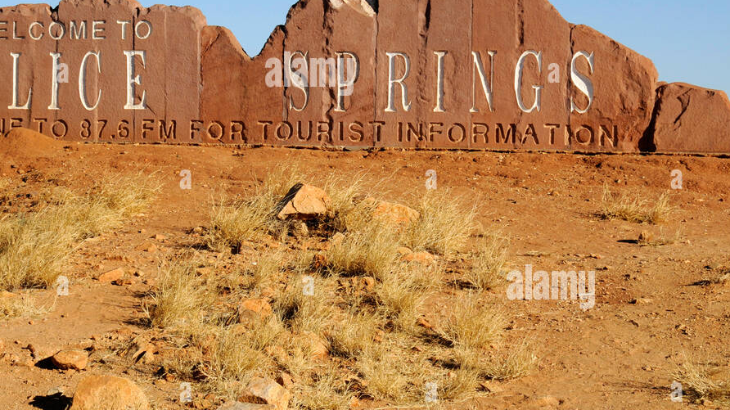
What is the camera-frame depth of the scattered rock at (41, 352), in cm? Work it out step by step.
Opposite edges: (26, 348), (58, 350)
Physical size across the line of sight: about 22.9 cm
Size in pixels = sqrt((58 - 26)^2 + (350 - 348)^2) = 32 px
Focal length: about 890 px
Depth = focal length * physical size / size in pixels = 890 * 22.9 / 32 = 636.9 cm
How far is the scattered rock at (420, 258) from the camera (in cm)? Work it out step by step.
Opposite edges: (402, 255), (436, 260)
Physical size across the line of sight: about 31.8 cm
Size in pixels = sqrt((436 - 402)^2 + (260 - 255)^2) = 34 px
Depth = focal length * physical size / size in pixels = 890 * 31.8 / 34 = 832.4 cm
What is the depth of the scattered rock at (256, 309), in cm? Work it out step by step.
Opposite edges: (237, 311), (272, 311)
Physical size across the line of sight: about 27.2 cm
Size in pixels = 272 - 237 = 35 px
Depth = focal length * physical size / size in pixels = 890 * 27.2 / 35 = 691.7 cm
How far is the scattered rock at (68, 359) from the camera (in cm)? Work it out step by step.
Opposite edges: (49, 358), (88, 360)
Physical size across the line of sight: about 26.9 cm
Size in pixels = sqrt((88 - 49)^2 + (360 - 358)^2) = 39 px
Depth = focal length * physical size / size in pixels = 890 * 26.9 / 39 = 613.9 cm
